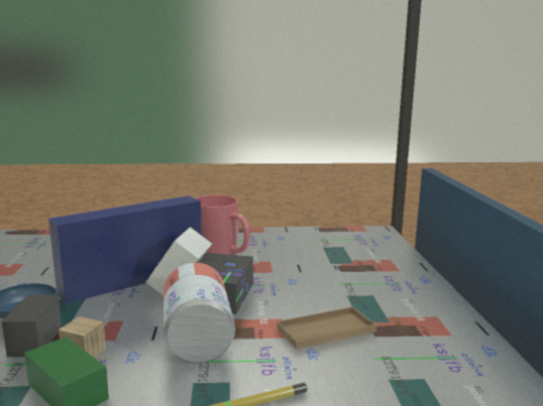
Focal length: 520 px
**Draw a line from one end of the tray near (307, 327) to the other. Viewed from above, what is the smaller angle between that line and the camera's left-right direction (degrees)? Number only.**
24

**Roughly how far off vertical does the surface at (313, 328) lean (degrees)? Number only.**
90

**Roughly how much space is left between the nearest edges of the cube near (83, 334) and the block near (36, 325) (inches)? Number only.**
0.9

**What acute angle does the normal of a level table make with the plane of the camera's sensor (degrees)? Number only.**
15

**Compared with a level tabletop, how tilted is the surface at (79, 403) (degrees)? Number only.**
90

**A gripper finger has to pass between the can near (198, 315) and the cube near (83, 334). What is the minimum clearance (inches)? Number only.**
2.6

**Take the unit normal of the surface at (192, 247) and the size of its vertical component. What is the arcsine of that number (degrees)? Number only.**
56

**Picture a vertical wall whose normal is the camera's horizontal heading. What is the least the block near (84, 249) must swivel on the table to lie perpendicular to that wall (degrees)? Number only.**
51

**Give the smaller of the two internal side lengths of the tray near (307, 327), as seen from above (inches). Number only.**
1.9

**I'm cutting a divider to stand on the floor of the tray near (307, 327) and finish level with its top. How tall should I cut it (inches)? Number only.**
0.3

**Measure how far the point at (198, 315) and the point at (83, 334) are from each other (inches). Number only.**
4.9

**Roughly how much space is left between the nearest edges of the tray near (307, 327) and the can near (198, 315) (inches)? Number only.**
2.4

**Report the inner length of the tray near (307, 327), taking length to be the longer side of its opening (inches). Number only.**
4.0

